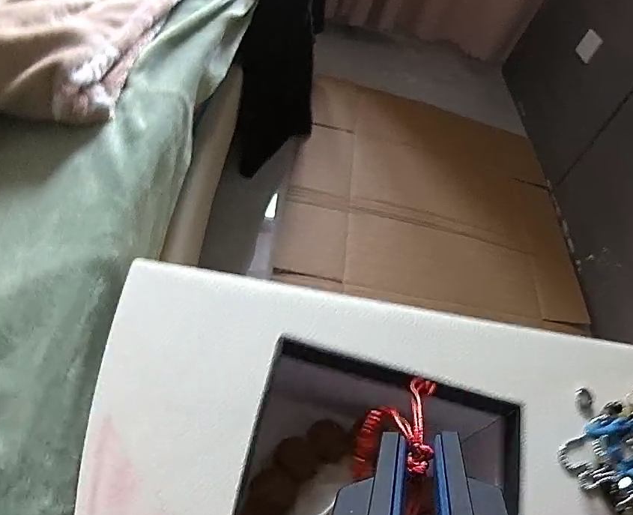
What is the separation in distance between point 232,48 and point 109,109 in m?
0.26

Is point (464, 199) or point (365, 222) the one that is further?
point (464, 199)

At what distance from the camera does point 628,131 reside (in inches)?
33.56

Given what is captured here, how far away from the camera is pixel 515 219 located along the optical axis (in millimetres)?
1035

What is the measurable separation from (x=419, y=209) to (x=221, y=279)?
79.2 cm

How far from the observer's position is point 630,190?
82.6cm

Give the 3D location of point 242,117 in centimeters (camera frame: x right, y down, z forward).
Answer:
(-14.5, -26.0, 82.5)

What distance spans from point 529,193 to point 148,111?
1.04 meters

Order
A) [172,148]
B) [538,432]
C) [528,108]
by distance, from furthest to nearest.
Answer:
[528,108] → [172,148] → [538,432]

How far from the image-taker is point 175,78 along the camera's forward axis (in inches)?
14.61

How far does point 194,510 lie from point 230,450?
32 mm

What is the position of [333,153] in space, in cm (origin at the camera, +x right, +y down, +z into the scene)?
(3.3, -23.8, 103.8)

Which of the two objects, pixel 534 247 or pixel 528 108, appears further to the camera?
pixel 528 108

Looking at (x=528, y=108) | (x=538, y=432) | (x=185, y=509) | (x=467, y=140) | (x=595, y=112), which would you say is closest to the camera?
(x=185, y=509)

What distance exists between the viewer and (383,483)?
0.09 m

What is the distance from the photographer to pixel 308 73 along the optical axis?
89.9cm

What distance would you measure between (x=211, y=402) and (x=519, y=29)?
1642mm

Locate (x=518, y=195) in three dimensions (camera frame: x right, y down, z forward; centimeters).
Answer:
(51.0, -17.2, 109.8)

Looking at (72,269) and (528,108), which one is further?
(528,108)

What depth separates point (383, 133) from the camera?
112.5 cm

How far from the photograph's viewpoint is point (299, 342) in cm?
16.7

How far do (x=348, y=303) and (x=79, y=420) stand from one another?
0.516ft

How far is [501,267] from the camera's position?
0.93 metres
